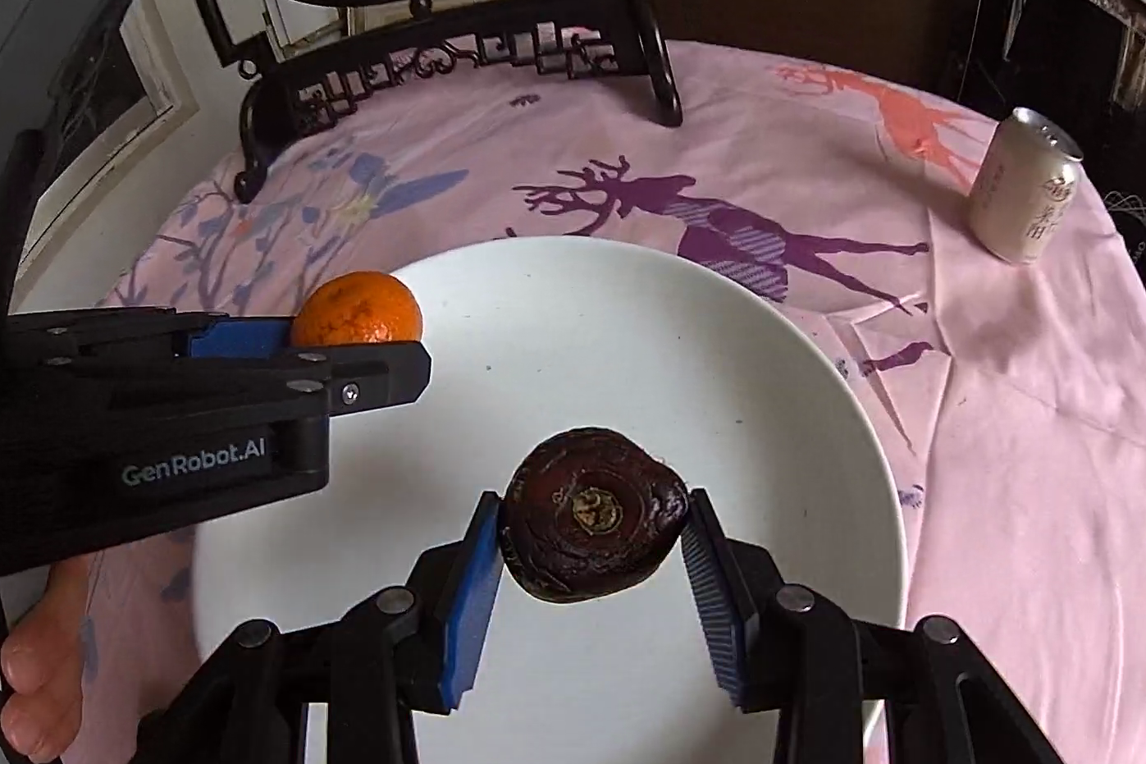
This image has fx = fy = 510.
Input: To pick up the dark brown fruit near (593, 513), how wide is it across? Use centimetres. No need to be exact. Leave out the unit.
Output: 4
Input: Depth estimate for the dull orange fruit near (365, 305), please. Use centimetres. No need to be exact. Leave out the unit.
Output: 14
